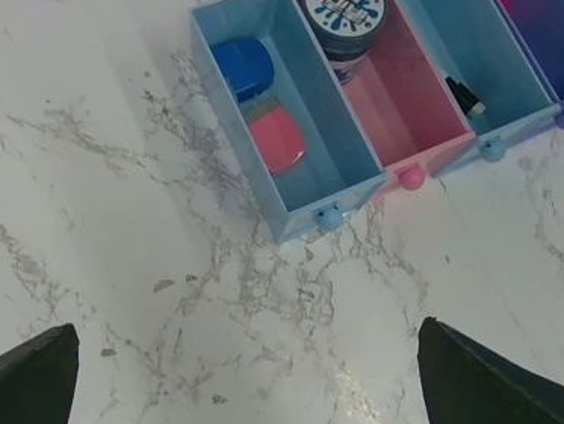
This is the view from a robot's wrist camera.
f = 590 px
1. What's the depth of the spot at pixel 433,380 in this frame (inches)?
5.3 in
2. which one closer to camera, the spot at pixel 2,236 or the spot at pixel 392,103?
the spot at pixel 2,236
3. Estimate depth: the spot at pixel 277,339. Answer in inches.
17.0 in
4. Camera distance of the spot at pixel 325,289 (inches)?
17.7 in
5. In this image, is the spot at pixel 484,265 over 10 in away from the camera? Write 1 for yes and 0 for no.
1
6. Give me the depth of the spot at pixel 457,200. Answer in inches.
19.5 in
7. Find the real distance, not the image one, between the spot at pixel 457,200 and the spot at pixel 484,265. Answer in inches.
2.3 in
